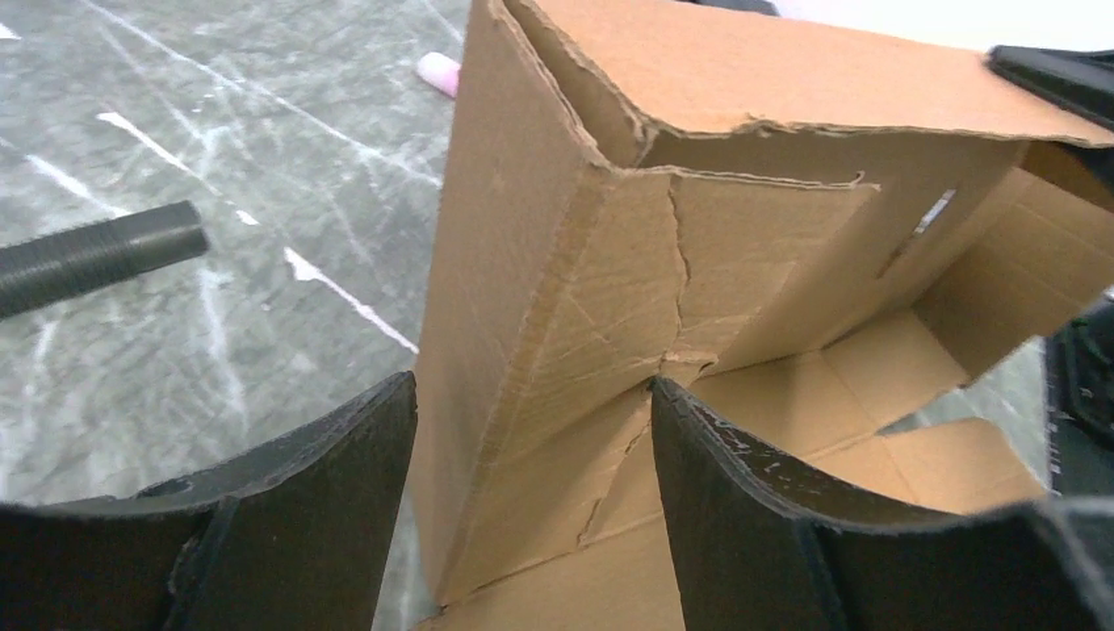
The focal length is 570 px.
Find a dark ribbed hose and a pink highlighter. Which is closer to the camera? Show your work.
Dark ribbed hose: pixel (75, 262), depth ≈ 21.0 cm
Pink highlighter: pixel (439, 71), depth ≈ 35.8 cm
Depths: 21.0 < 35.8
Closer: dark ribbed hose
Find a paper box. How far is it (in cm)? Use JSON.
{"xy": [752, 220], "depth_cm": 10.4}
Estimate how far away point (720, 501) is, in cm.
8.5
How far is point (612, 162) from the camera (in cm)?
8.3
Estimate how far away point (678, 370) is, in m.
0.142
